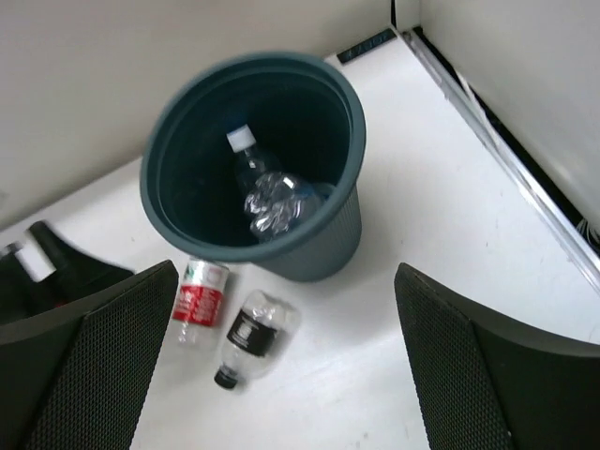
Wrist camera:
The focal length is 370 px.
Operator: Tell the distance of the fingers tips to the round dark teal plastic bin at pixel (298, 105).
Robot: 0.31m
